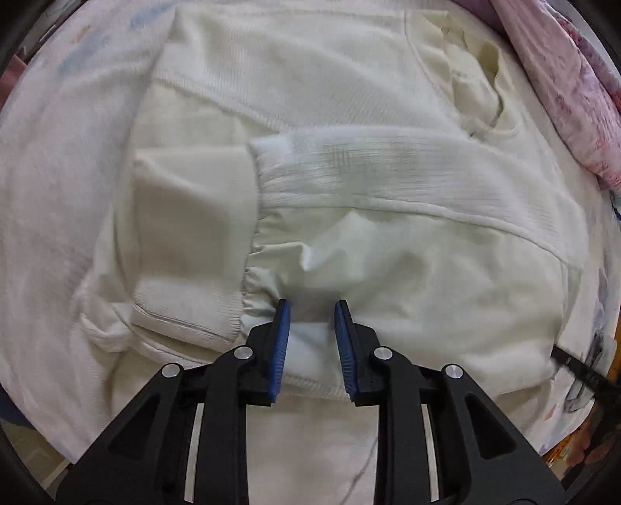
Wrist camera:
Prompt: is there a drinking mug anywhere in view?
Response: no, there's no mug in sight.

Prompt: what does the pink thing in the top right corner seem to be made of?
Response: it looks like soft printed fabric.

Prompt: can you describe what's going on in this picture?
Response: a cream-coloured piece of clothing lies folded on a pale, wrinkled cloth, with two black gripper fingers with blue tips reaching in from the bottom. some pink patterned fabric shows in the top right corner, and part of another dark gripper is visible at the right edge.

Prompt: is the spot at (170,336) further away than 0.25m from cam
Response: No.

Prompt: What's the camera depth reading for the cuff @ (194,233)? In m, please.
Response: 0.102m.

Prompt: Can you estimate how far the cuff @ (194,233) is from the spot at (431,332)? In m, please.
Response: 0.127m.

